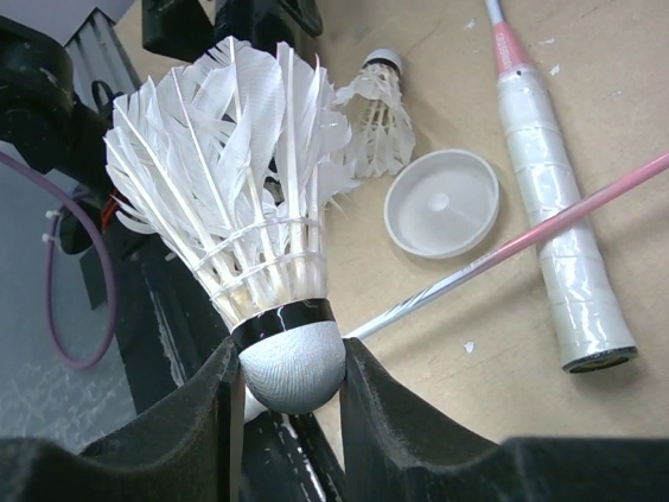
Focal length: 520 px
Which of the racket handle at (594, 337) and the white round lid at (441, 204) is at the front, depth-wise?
the racket handle
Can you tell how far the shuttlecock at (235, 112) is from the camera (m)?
0.115 metres
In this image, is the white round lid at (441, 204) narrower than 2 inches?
no
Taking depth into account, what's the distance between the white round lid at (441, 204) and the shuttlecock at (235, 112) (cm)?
20.4 centimetres
